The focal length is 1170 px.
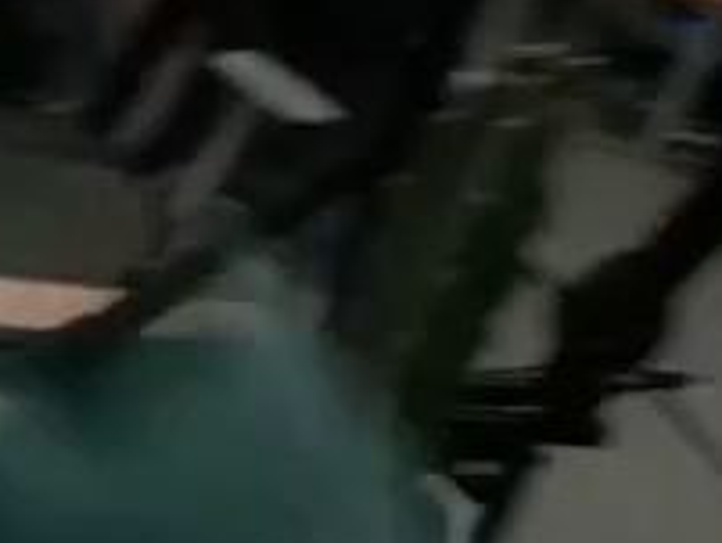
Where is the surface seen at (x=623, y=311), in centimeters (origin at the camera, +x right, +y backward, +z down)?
(20.1, -94.4, 3.3)

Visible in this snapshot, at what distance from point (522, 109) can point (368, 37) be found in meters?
2.21

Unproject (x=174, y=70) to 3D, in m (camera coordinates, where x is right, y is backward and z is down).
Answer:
(-0.427, -2.655, -0.448)

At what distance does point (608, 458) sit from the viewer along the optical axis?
2993 mm

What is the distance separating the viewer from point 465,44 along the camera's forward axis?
72.0 centimetres

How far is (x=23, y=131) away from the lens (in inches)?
121.46

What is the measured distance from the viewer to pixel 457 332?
0.52 m

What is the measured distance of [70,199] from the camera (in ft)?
9.69

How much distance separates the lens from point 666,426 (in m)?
3.25

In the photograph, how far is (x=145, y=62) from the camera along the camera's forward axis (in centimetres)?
273.8

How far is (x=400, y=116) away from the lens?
752 millimetres

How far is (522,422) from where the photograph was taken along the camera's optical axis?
3.328 feet

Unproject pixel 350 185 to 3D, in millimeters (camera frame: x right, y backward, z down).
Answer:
(-10, -820, -58)
